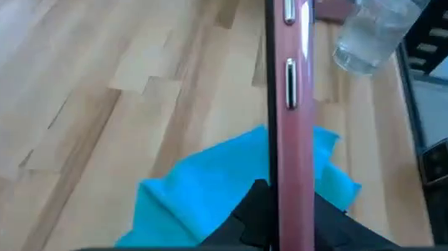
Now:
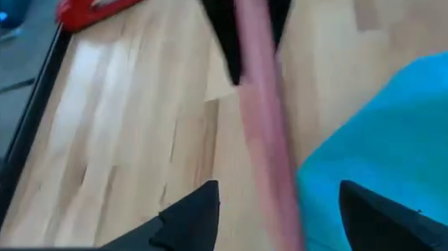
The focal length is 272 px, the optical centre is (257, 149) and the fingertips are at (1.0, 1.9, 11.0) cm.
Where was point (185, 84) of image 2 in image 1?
[91, 65]
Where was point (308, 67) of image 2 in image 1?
[208, 94]
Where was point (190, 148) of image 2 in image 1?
[75, 123]
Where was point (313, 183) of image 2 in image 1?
[180, 174]
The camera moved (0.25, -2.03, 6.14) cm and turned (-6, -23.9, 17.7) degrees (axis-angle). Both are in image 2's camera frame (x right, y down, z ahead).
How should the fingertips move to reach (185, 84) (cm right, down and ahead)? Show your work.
Match in image 1: (91, 65)
Lens distortion: small, but there's too little parallax to triangulate reliably
Depth ≈ 33.8 cm
Right of the camera ≈ -9.1 cm
Down from the camera ≈ -8.1 cm
Offset = (right, down, depth) − fingertips = (-9.1, -8.1, 33.8) − (1.0, 1.9, 11.0) = (-10.1, -10.0, 22.8) cm
Between the fingers? no
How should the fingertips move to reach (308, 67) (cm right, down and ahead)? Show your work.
Match in image 1: (208, 94)
Lens distortion: small
Corrected for the turn = (208, 94) rotated by (6, 23.9, -17.7) degrees = (302, 64)
Shift in x = 302 − 308 = -6 px, too small to triangulate
Depth ≈ 28.1 cm
Right of the camera = (x − centre x) × depth / focal length = (308 − 257) × 28.1 / 272 = 5.3 cm
Down from the camera = (y − centre y) × depth / focal length = (67 − 149) × 28.1 / 272 = -8.5 cm
Offset = (right, down, depth) − fingertips = (5.3, -8.5, 28.1) − (1.0, 1.9, 11.0) = (4.3, -10.4, 17.1) cm
Between the fingers? no
